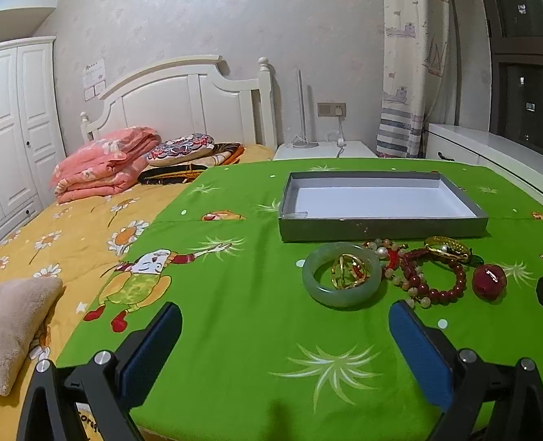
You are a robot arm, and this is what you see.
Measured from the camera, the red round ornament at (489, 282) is 0.173 metres away.
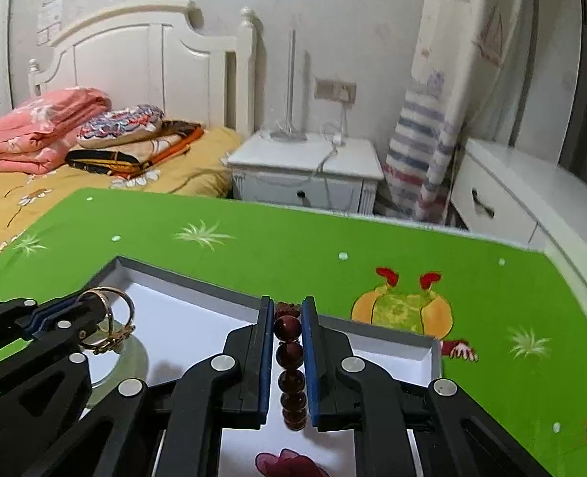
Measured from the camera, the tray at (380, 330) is 0.204 metres away.
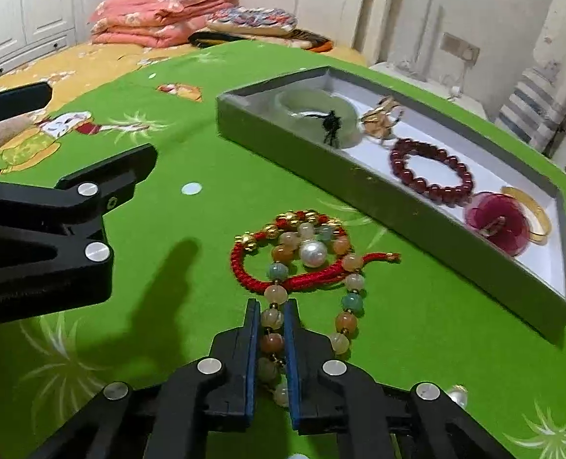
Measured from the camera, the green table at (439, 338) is 0.129 metres away.
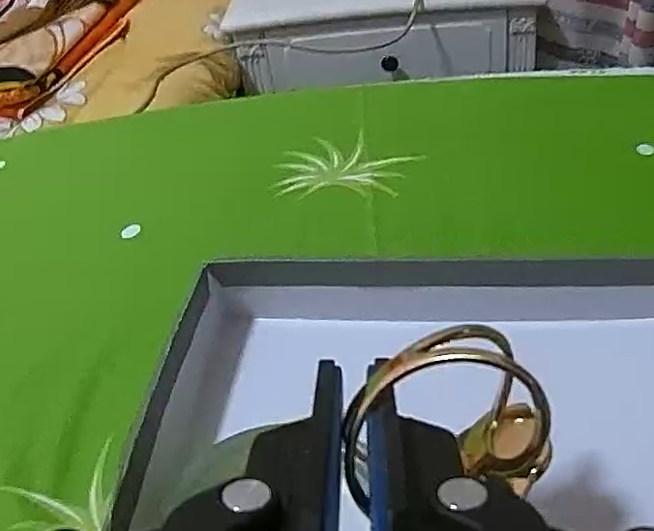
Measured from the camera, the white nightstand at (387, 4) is 0.864 metres away.
